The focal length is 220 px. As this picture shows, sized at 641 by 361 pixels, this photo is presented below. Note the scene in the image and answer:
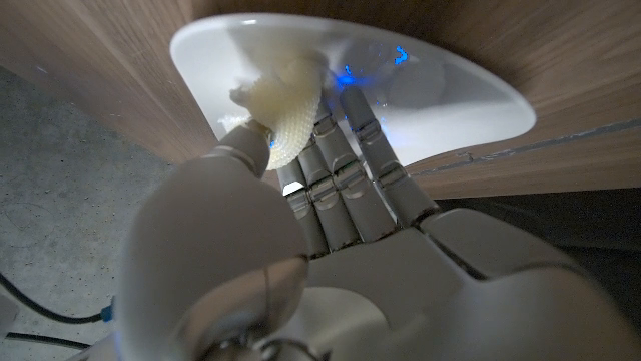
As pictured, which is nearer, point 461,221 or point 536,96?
point 461,221

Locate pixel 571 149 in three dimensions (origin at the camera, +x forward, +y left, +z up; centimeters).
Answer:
(17.1, -19.6, 2.6)

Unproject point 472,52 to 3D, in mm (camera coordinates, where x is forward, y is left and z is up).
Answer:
(98, -69, 54)

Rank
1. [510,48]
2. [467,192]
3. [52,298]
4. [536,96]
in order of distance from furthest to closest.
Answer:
1. [52,298]
2. [467,192]
3. [536,96]
4. [510,48]

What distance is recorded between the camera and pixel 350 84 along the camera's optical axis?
12.0cm

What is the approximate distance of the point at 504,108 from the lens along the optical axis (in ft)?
0.40

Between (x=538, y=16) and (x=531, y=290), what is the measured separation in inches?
3.51

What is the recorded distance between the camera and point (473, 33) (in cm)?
9.0

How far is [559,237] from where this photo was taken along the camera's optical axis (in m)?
0.39

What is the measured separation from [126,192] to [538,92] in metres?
0.93

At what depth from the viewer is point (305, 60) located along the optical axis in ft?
0.35

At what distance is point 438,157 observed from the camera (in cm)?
22.1

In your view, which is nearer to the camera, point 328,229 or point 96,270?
point 328,229

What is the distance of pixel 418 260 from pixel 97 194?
940 millimetres

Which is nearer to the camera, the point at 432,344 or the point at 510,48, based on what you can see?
the point at 432,344

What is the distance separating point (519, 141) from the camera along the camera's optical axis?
6.61 inches

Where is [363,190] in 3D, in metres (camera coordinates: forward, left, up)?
(0.100, -0.021, -0.001)

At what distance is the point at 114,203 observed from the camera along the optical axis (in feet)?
2.28

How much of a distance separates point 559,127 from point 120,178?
968mm

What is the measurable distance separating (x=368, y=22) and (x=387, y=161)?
0.179ft

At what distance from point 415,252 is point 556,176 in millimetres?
276

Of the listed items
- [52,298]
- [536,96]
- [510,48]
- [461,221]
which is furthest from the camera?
[52,298]

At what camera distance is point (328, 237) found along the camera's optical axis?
103 millimetres
